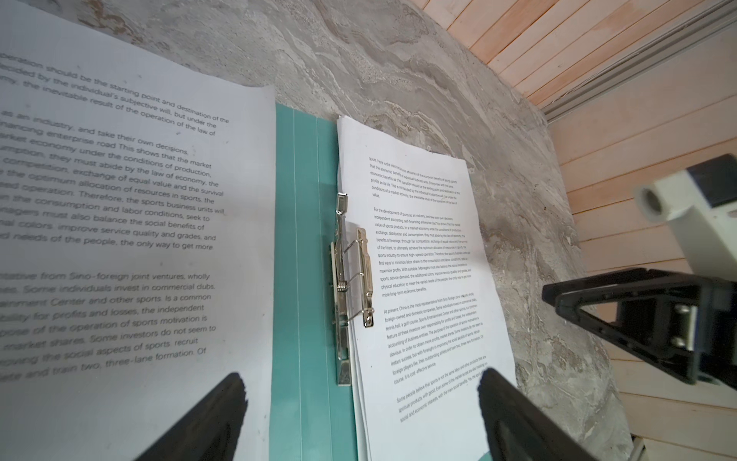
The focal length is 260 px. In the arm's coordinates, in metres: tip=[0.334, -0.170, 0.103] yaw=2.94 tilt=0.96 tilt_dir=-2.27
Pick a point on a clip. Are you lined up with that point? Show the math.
Clip: pixel (355, 275)
Going straight down, the gripper lands at: (278, 364)
Error right in the picture ~ 0.047 m
Error up in the picture ~ 0.056 m
Picture right, in the arm's axes = (cos(yaw), sin(yaw)) = (cos(2.94), sin(2.94)) = (-0.980, 0.200)
Picture up, in the arm's axes = (-sin(yaw), cos(yaw)) = (-0.200, -0.980)
Move = error right * picture right + error up * picture up = 0.047 * (-0.980, 0.200) + 0.056 * (-0.200, -0.980) = (-0.057, -0.045) m
New position = tip + move = (0.334, -0.170) + (-0.057, -0.045) = (0.277, -0.215) m
Length of the move = sqrt((-0.057)**2 + (-0.045)**2) = 0.073 m
Lined up (within 0.02 m)? 0.073 >= 0.02, so no
